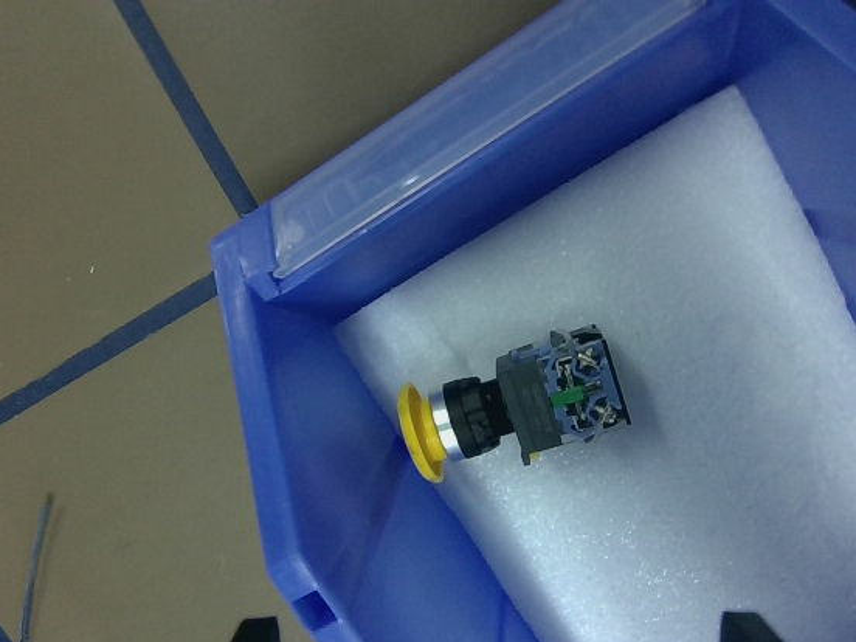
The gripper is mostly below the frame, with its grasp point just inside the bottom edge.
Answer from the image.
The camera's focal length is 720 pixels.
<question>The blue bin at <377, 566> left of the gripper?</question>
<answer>Yep.</answer>
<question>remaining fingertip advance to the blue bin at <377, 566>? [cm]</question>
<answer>Approximately 6 cm.</answer>
